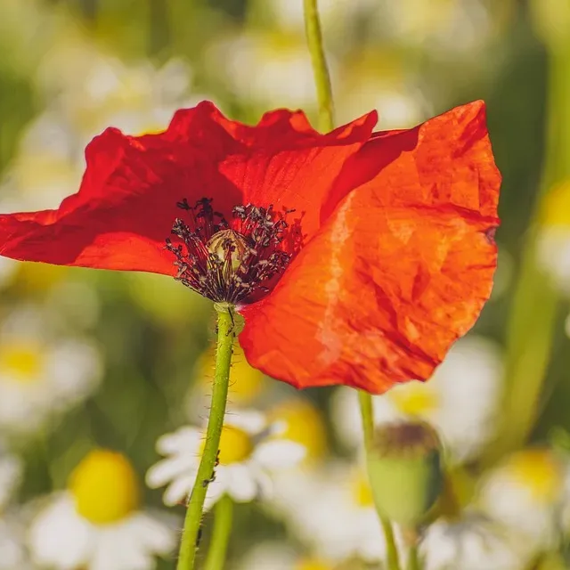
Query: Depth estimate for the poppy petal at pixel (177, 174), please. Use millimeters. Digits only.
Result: 233
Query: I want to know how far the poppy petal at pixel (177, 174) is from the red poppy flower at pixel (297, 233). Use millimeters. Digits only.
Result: 18
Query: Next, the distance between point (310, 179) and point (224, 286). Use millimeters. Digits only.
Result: 18
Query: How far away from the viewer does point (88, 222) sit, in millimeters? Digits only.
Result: 227
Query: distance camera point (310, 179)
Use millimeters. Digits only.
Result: 228
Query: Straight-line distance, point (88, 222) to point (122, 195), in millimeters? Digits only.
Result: 6
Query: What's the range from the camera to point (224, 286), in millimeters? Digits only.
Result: 223
